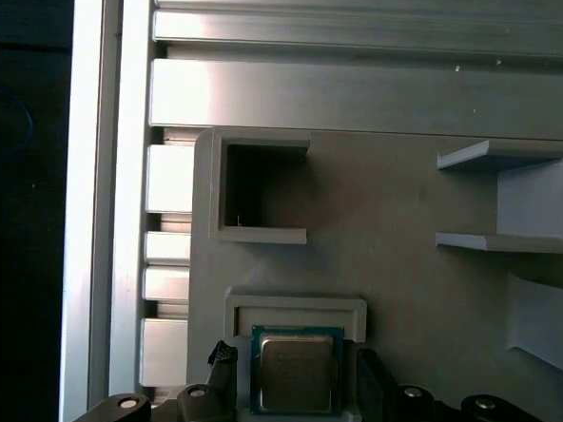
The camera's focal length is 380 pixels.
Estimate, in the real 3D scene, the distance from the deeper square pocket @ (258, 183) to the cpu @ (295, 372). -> Around 8.0 cm
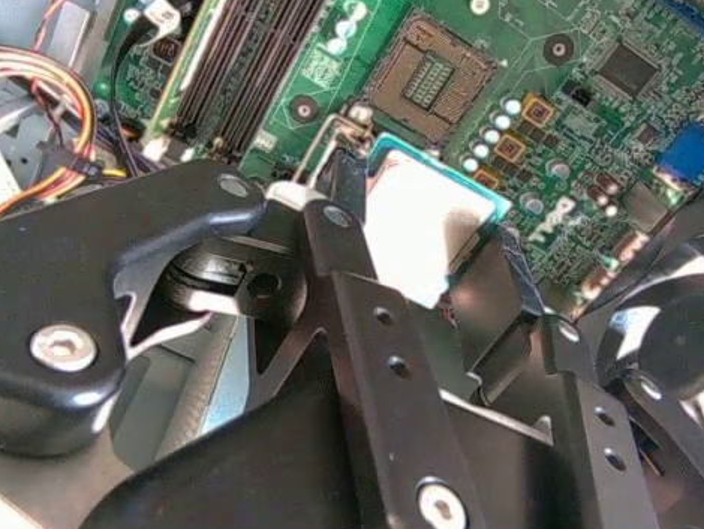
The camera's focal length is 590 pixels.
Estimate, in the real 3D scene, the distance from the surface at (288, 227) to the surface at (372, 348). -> Around 4.0 cm
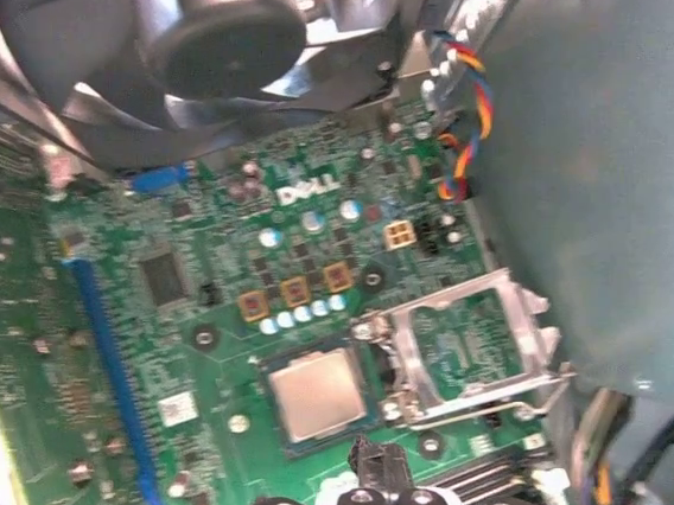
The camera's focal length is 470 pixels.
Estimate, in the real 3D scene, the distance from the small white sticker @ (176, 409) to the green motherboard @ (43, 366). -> Around 6.2 cm
